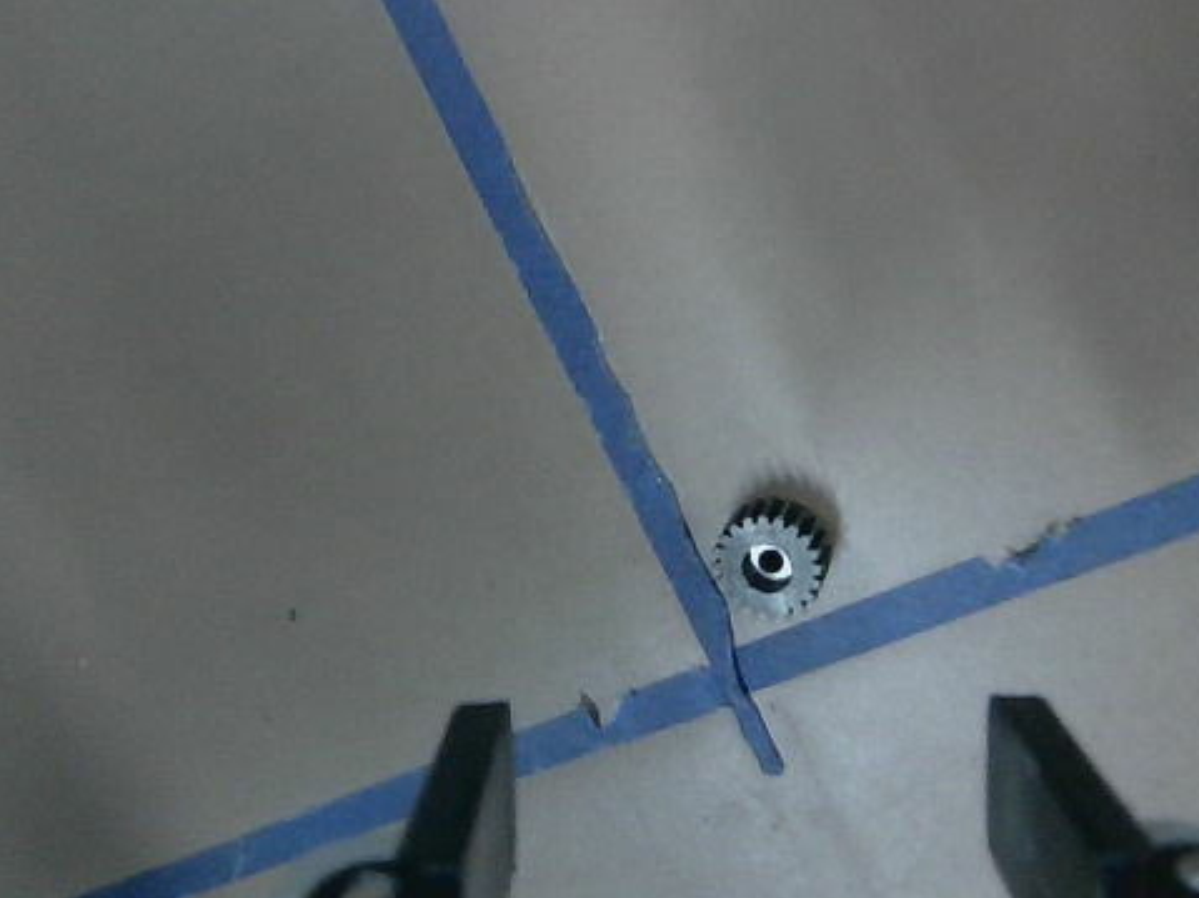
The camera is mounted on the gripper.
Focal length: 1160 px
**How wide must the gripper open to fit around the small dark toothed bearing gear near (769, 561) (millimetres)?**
~22mm

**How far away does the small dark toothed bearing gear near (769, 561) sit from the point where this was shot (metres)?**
~0.234m

